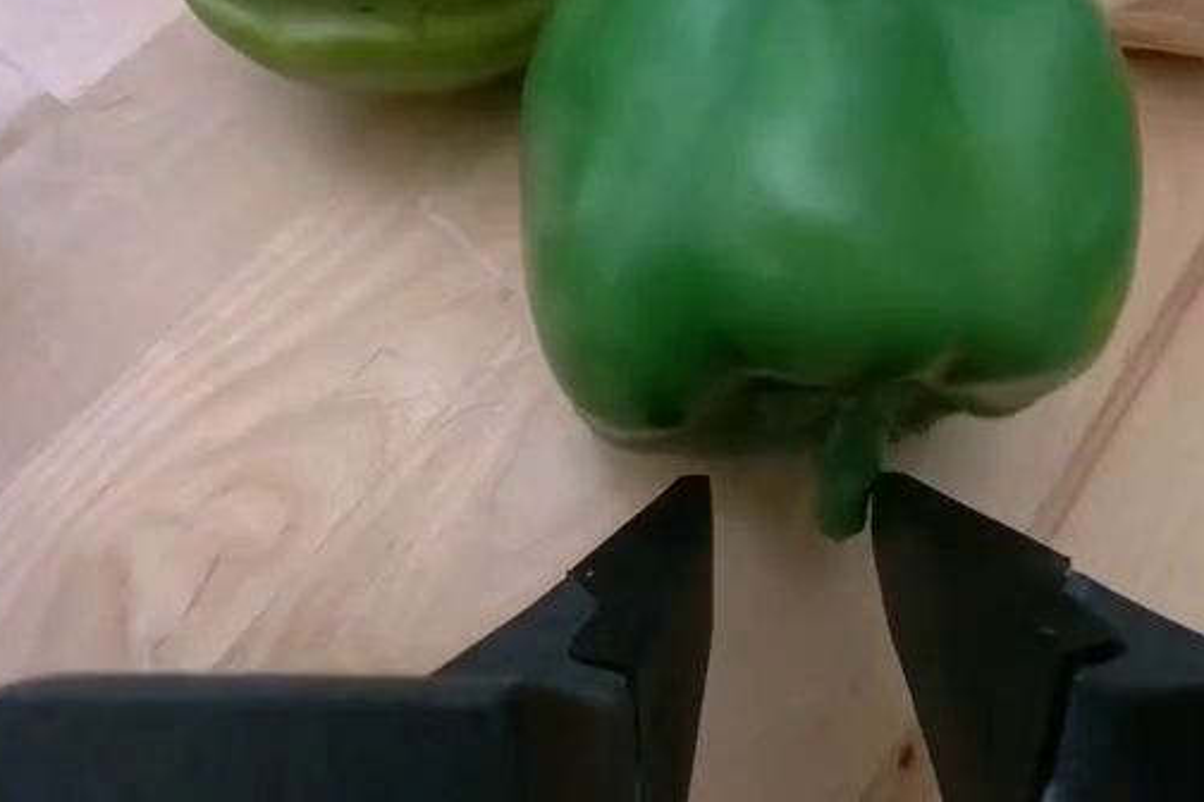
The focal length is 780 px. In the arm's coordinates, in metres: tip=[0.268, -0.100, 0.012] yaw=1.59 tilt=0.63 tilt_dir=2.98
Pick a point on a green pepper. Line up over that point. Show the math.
Green pepper: at (361, 15)
Going straight down, the gripper lands at: (758, 527)
Error right in the picture ≈ -0.063 m
Error up in the picture ≈ 0.070 m
Picture right, in the arm's axes = (cos(yaw), sin(yaw)) = (cos(1.59), sin(1.59)) = (-0.019, 1.000)
Picture up, in the arm's axes = (-sin(yaw), cos(yaw)) = (-1.000, -0.019)
Move = error right × picture right + error up × picture up = -0.063 × (-0.019, 1.000) + 0.070 × (-1.000, -0.019) = (-0.069, -0.064) m
Target = tip + move = (0.268, -0.100) + (-0.069, -0.064) = (0.199, -0.164) m
Distance to move = √((-0.069)² + (-0.064)²) = 0.094 m
Already lined up (within 0.02 m)? 0.094 ≥ 0.02, so no
